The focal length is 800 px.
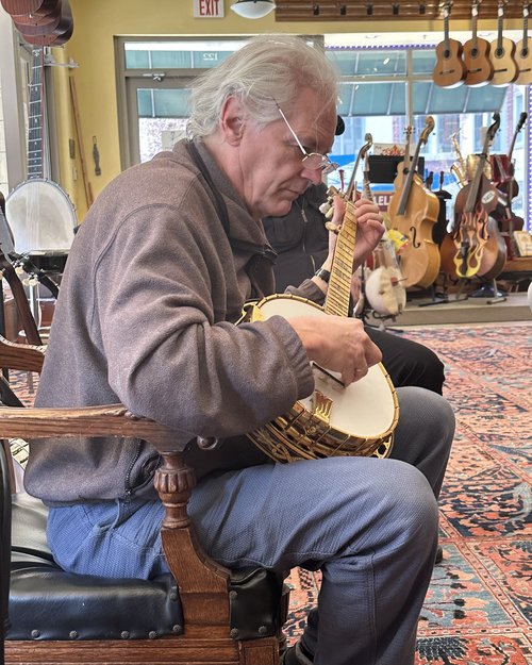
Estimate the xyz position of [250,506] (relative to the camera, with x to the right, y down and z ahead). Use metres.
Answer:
(-0.02, 0.25, 1.14)

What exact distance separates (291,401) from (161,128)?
8.25 meters

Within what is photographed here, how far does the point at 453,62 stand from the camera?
26.3 feet

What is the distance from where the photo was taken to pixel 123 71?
28.0 feet

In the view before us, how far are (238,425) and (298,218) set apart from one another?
6.09 feet

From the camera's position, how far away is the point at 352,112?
363 inches

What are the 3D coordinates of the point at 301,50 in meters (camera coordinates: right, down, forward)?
(0.06, -0.46, 1.30)

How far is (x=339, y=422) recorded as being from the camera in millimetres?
1221

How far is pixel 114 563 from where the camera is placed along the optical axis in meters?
1.17

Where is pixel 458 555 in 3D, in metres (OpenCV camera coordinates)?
(0.54, 0.63, 2.26)

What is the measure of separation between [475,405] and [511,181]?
14.4ft

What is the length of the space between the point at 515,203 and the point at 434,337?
14.3 ft

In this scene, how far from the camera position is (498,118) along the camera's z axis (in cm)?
667

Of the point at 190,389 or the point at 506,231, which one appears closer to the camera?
the point at 190,389

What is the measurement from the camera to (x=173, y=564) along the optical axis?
1103mm

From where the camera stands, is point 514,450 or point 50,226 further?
point 50,226

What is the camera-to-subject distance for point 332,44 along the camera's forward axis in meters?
8.96

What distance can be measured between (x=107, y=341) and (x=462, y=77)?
7.76m

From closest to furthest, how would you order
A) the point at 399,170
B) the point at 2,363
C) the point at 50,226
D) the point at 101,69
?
the point at 2,363, the point at 50,226, the point at 399,170, the point at 101,69

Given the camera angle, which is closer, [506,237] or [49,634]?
[49,634]

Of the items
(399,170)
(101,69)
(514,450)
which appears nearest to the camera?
(514,450)

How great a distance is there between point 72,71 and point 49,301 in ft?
11.9

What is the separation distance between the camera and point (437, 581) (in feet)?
6.95
